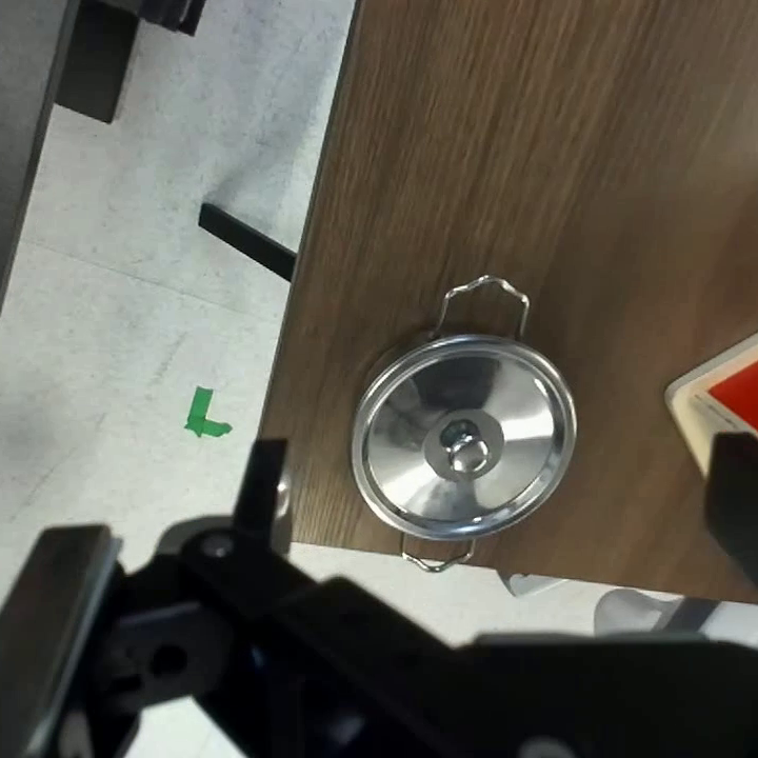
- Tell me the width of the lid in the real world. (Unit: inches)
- 3.7 inches
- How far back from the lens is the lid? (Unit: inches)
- 12.6 inches
